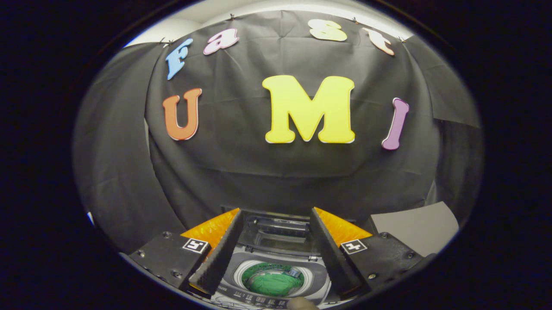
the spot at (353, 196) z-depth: 0.588 meters.
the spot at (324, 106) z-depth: 0.478 meters.
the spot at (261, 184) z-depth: 0.627 meters.
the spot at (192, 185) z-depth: 0.688 meters.
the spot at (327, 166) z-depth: 0.563 meters.
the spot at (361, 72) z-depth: 0.402 meters.
